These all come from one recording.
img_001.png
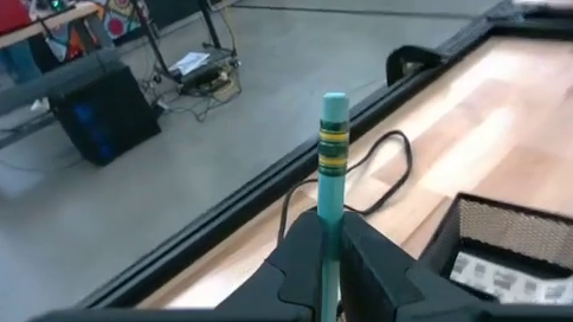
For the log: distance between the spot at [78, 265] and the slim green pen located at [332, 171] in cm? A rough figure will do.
~195 centimetres
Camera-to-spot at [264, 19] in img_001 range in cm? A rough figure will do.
~413 centimetres
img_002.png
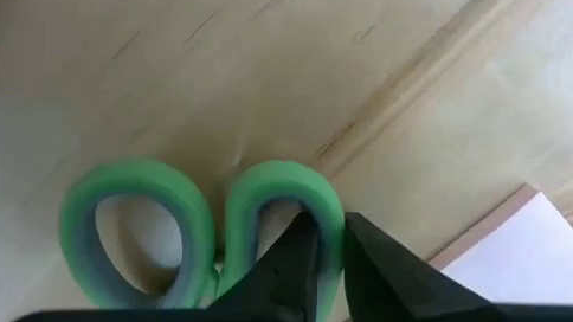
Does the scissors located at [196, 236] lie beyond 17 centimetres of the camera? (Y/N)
N
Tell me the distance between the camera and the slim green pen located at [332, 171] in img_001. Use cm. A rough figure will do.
~10 centimetres
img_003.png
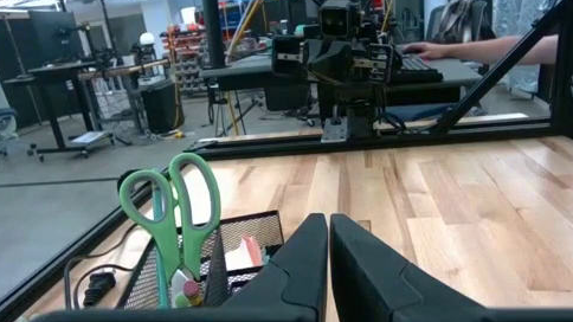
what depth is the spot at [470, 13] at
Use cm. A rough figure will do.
~239 centimetres
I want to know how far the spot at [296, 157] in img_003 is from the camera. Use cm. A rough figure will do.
~75 centimetres
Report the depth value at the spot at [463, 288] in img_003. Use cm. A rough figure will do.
~36 centimetres
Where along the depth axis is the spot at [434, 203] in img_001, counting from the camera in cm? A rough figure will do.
~36 centimetres
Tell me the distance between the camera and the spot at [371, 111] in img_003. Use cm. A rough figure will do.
~74 centimetres
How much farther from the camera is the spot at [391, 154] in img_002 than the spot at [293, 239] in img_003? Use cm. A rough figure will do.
3 centimetres
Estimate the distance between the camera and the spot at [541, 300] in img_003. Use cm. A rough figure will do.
~34 centimetres
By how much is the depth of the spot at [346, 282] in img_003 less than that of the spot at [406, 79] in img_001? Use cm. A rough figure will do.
43 centimetres
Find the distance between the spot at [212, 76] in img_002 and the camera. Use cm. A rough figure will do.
~11 centimetres
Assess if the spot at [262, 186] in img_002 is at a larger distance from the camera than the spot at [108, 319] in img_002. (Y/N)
Y
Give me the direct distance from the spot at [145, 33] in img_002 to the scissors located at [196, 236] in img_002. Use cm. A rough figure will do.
~6 centimetres
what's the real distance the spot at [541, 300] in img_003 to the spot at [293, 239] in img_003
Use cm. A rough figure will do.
~36 centimetres
